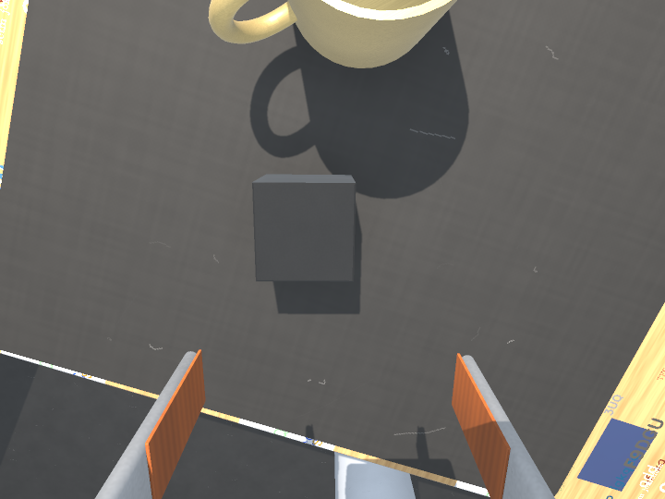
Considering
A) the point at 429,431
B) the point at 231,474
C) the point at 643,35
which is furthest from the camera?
the point at 231,474

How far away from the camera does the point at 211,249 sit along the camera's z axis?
0.915 ft

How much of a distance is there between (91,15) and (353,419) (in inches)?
11.90

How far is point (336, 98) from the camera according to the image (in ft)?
0.841

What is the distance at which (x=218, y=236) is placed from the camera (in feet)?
0.907

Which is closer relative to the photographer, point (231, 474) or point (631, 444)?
point (631, 444)

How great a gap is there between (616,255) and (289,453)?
130.9cm

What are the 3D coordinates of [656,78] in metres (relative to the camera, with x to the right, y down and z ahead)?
(0.191, -0.101, 0.255)

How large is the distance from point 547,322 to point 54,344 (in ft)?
1.099

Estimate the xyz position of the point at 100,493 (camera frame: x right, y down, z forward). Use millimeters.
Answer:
(-36, 38, 67)

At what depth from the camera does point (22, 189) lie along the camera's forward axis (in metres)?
0.268

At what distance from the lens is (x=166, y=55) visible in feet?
0.820

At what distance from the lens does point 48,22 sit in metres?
0.245

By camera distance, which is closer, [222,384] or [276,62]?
[276,62]

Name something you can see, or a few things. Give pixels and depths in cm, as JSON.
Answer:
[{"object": "cube", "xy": [304, 227], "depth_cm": 22.2}]

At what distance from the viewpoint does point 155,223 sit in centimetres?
27.4

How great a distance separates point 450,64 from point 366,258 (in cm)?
12.6

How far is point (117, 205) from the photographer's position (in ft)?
0.890
